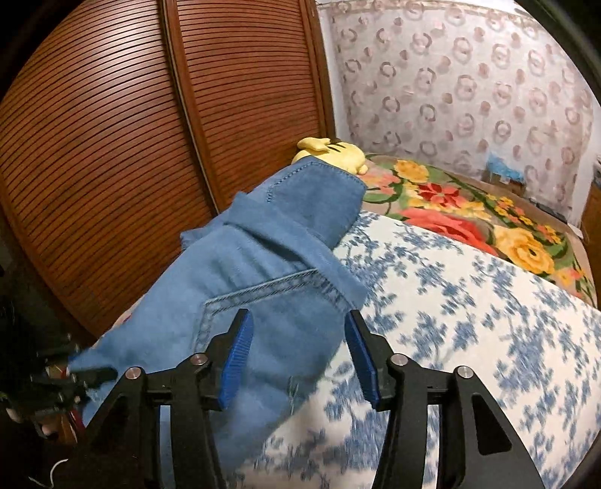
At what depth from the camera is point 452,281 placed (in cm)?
25.9

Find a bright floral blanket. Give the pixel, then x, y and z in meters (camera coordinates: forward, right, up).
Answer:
[451, 203], at (0.832, 0.635, 0.227)

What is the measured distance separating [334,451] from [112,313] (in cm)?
75.6

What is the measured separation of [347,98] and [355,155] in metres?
0.899

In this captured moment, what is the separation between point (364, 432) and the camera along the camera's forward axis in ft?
0.541

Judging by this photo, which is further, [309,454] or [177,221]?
[177,221]

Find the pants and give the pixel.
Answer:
(263, 271)

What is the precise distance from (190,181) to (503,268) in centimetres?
82.0

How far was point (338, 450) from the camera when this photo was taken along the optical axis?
158 millimetres

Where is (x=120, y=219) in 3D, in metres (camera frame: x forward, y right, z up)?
(0.531, -0.509, 0.110)

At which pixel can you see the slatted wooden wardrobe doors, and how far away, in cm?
(113,151), 44.2 cm

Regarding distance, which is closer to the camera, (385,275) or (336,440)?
(336,440)

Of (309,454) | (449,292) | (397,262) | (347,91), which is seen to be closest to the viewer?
(309,454)

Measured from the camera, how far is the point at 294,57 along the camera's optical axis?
74.7 centimetres

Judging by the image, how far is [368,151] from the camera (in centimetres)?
176.5

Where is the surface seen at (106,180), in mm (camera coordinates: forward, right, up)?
(458, -521, 209)

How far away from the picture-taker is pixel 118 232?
1.757 ft

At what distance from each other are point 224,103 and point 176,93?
0.555 ft

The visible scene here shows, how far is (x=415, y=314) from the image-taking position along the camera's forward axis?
0.238 m

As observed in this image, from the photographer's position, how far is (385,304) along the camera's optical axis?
25.5cm
